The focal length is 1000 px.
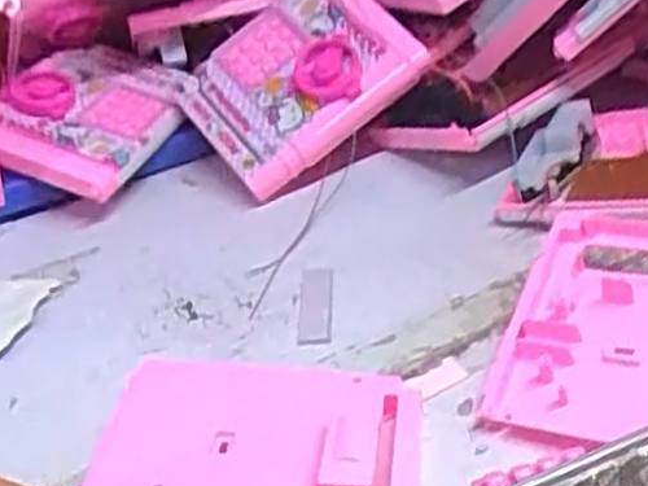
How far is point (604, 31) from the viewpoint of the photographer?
2.176ft

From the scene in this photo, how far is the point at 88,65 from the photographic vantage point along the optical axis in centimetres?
83.1

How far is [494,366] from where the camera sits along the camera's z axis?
542mm

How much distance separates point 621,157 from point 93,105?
38.2 centimetres

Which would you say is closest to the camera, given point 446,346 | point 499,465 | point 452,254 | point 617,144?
point 499,465

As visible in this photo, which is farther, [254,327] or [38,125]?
[38,125]

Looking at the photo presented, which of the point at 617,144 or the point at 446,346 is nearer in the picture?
the point at 446,346

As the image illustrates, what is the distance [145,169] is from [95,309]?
6.62 inches

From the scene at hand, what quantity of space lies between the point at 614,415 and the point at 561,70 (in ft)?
0.891

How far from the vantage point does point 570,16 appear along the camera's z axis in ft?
2.240

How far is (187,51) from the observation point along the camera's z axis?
2.603 feet

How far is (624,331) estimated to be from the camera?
538 millimetres

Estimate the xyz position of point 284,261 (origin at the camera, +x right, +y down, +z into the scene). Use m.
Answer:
(-0.025, 0.012, 0.638)

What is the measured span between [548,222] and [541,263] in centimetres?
5.4

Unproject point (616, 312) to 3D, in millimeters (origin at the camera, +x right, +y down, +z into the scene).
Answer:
(159, 38, 546)

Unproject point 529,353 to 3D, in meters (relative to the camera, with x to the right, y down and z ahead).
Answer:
(0.111, 0.059, 0.539)

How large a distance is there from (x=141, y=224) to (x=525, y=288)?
0.284 meters

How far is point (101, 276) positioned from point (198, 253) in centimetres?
6.6

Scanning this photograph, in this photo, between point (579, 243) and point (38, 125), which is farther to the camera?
point (38, 125)

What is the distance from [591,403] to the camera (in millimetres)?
511

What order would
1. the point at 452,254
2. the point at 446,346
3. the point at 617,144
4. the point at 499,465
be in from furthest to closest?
the point at 617,144
the point at 452,254
the point at 446,346
the point at 499,465

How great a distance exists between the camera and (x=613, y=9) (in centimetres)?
65.2

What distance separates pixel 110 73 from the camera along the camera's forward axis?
792 millimetres
